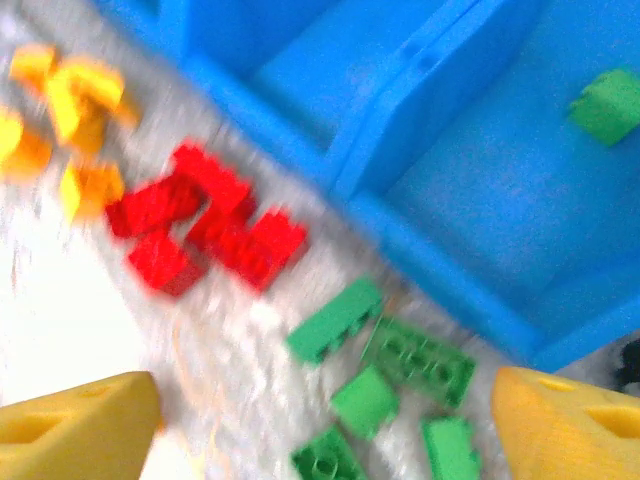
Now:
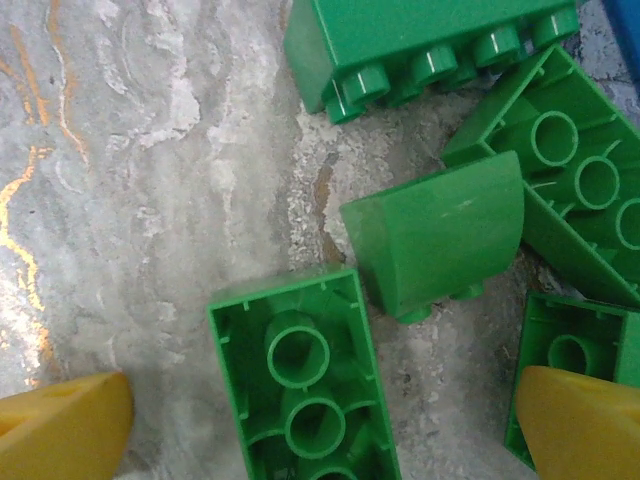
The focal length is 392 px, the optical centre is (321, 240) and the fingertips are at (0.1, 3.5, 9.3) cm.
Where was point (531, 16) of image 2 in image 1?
[362, 316]
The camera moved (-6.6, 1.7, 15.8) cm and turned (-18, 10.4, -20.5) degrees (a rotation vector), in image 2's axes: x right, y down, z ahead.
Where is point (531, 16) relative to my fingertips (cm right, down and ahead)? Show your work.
In image 1: (362, 316)
Lens distortion: small
Corrected for the turn = (362, 316) rotated by (18, -10.4, 20.5) degrees = (284, 191)
Disparity in x = 284 - 531 = -247 px
Pixels from centre = 284 - 321 = -37 px
Depth = (focal length * move right - pixels from centre * move ahead) / disparity = (392 * (-6.6) - (-37) * 15.8) / (-247) = (-2587.2 - (-584.6)) / (-247) = -2002.6 / (-247) = 8.1 cm
Right of the camera = (x - centre x) * depth / focal length = (531 - 321) * 8.1 / 392 = 4.3 cm
Down from the camera = (y - centre y) * depth / focal length = (16 - 240) * 8.1 / 392 = -4.6 cm
Offset = (right, down, depth) - fingertips = (4.3, -4.6, 8.1) - (0.1, 3.5, 9.3) = (4.2, -8.1, -1.2) cm
Is that point where the fingertips would close? no
